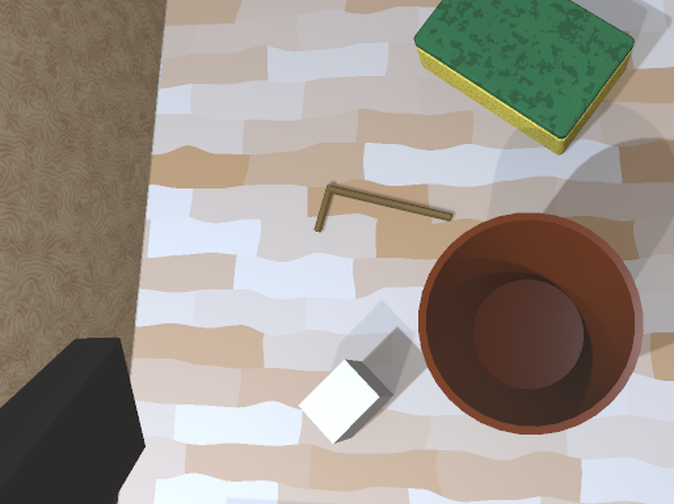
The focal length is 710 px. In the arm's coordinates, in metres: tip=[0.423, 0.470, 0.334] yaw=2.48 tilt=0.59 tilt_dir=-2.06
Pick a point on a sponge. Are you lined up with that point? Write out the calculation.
Sponge: at (523, 51)
Going straight down, the gripper lands at: (501, 382)
Error right in the image ≈ 0.018 m
Error up in the image ≈ 0.153 m
Image right, in the arm's axes = (cos(yaw), sin(yaw)) = (cos(2.48), sin(2.48)) = (-0.789, 0.614)
Image up, in the arm's axes = (-sin(yaw), cos(yaw)) = (-0.614, -0.789)
Move = error right × image right + error up × image up = 0.018 × (-0.789, 0.614) + 0.153 × (-0.614, -0.789) = (-0.108, -0.110) m
Target = tip + move = (0.423, 0.470) + (-0.108, -0.110) = (0.315, 0.360) m
Length of the move = √((-0.108)² + (-0.110)²) = 0.154 m
Lined up (within 0.02 m)? 0.154 ≥ 0.02, so no
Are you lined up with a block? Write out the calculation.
Block: at (345, 401)
Going straight down, the gripper lands at: (501, 382)
Error right in the image ≈ -0.068 m
Error up in the image ≈ -0.007 m
Image right, in the arm's axes = (cos(yaw), sin(yaw)) = (cos(2.48), sin(2.48)) = (-0.789, 0.614)
Image up, in the arm's axes = (-sin(yaw), cos(yaw)) = (-0.614, -0.789)
Move = error right × image right + error up × image up = -0.068 × (-0.789, 0.614) + (-0.007) × (-0.614, -0.789) = (0.058, -0.036) m
Target = tip + move = (0.423, 0.470) + (0.058, -0.036) = (0.481, 0.434) m
Length of the move = √(0.058² + (-0.036)²) = 0.068 m
Lined up (within 0.02 m)? 0.068 ≥ 0.02, so no
